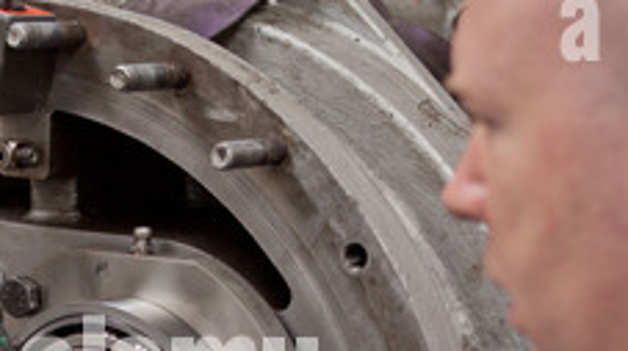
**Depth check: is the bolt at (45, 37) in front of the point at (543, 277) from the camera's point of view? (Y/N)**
N

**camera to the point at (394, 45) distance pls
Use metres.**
1.649 metres

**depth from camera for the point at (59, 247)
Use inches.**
61.7 inches

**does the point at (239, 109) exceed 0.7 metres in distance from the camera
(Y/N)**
Y

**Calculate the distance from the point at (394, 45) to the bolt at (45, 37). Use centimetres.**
26.9 centimetres

